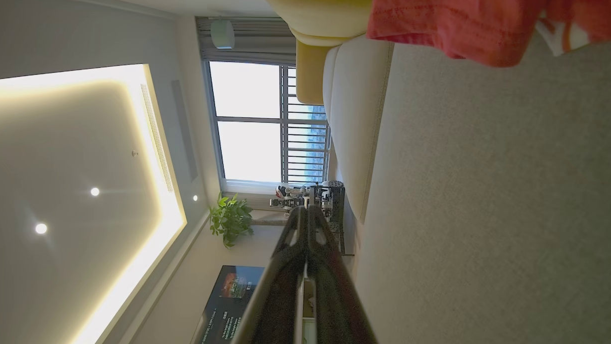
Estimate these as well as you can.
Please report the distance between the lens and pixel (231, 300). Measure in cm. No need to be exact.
280cm
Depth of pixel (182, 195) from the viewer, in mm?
3797mm
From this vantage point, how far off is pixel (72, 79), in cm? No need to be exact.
208cm
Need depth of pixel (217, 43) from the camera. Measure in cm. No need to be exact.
320cm
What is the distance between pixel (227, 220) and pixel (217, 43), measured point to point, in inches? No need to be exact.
96in
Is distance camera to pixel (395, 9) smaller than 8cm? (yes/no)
no
